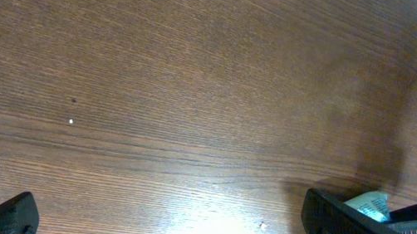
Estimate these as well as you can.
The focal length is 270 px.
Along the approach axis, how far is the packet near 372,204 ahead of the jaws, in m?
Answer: 0.155
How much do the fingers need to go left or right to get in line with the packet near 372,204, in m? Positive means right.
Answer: 0.229
